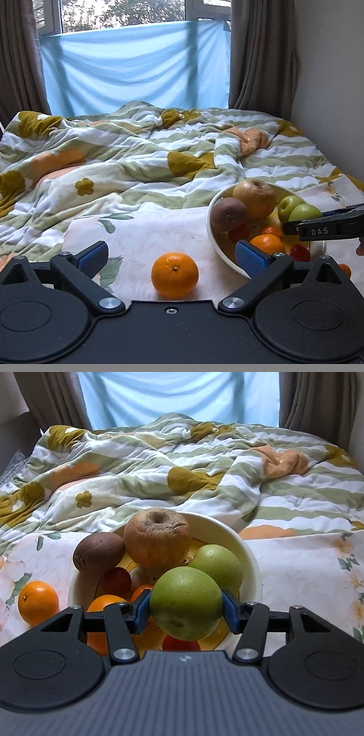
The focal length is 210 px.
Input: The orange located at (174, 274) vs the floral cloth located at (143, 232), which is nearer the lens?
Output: the orange
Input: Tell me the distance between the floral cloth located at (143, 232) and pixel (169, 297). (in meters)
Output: roughly 0.118 m
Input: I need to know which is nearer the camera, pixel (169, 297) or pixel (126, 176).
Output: pixel (169, 297)
